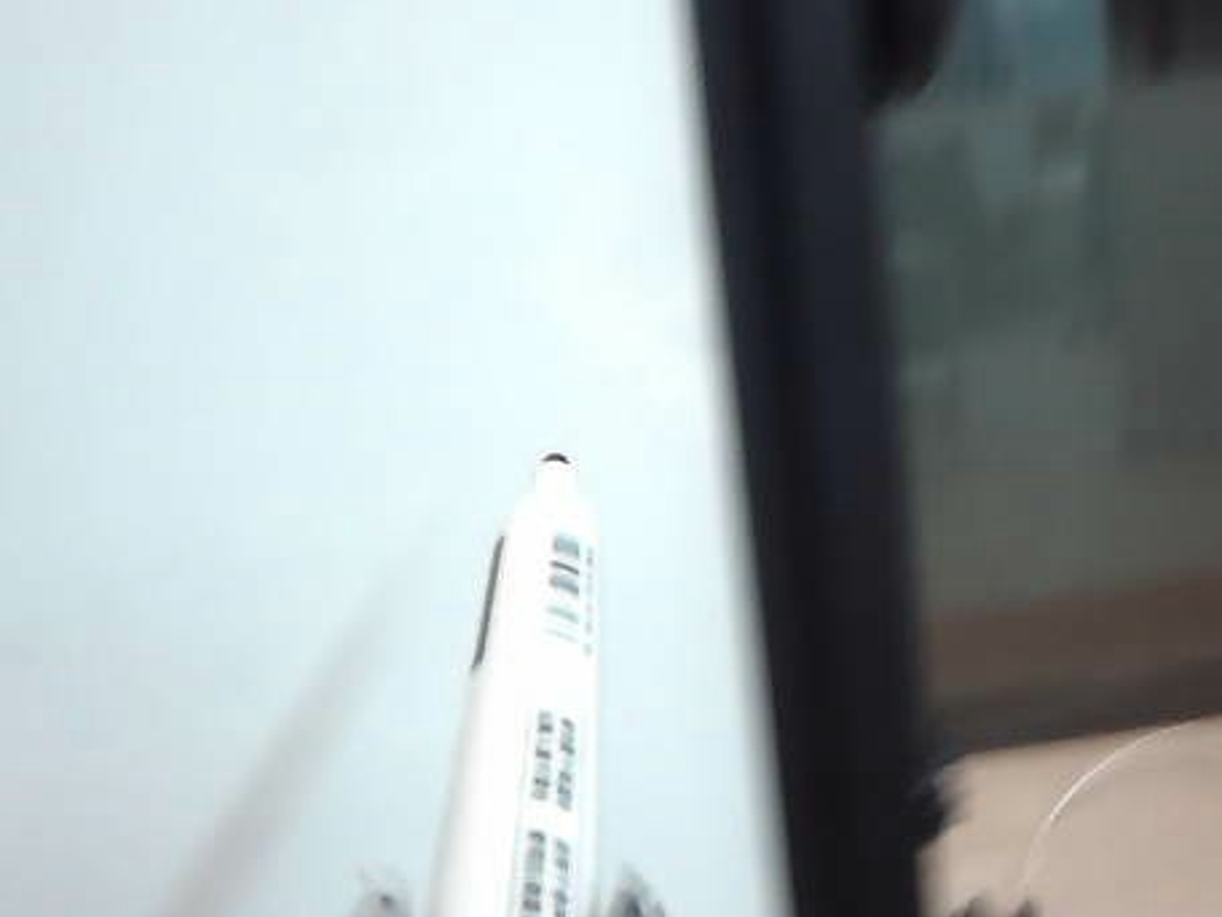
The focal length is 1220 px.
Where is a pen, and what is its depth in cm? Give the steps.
Location: (526, 776)
Edge pixels: (456, 771), (594, 789)
Size in pixels = sqrt((594 - 456)**2 + (789 - 771)**2) = 139 px
Real size ~ 1.3 cm
Depth = focal length * real size / size in pixels = 1220 * 1.3 / 139 = 11.4 cm
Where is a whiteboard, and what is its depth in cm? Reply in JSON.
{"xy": [148, 344], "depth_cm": 26.8}
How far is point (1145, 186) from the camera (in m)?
2.415
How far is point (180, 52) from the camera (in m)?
0.260
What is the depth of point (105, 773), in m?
0.283
